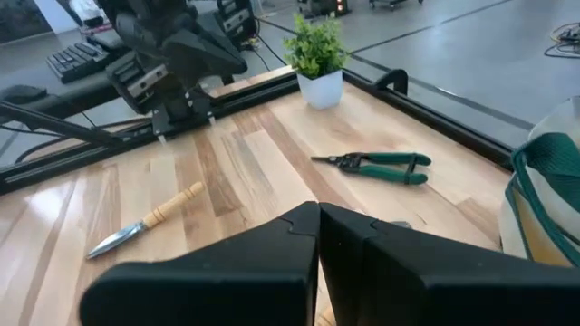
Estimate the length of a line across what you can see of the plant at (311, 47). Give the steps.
Physical span: about 11.0 cm
Edge pixels: (284, 44), (344, 52)
Apparent span = sqrt((344 - 284)^2 + (52 - 44)^2) = 61 px
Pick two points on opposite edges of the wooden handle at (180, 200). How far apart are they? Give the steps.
Physical span: about 9.1 cm
Edge pixels: (145, 224), (203, 185)
Apparent span = sqrt((203 - 145)^2 + (224 - 185)^2) = 70 px
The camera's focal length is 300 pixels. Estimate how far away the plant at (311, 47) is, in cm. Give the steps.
Distance from the camera = focal length * physical span / apparent span = 300 * 11.0 / 61 = 54.1 cm
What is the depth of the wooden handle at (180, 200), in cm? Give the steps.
Distance from the camera = focal length * physical span / apparent span = 300 * 9.1 / 70 = 39.0 cm
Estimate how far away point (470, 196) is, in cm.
34.8
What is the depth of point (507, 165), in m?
0.37
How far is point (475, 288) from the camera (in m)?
0.04
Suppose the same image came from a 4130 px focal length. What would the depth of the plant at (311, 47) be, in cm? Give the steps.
Distance from the camera = focal length * physical span / apparent span = 4130 * 11.0 / 61 = 744.8 cm
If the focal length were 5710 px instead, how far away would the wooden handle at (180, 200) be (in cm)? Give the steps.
Distance from the camera = focal length * physical span / apparent span = 5710 * 9.1 / 70 = 742.3 cm
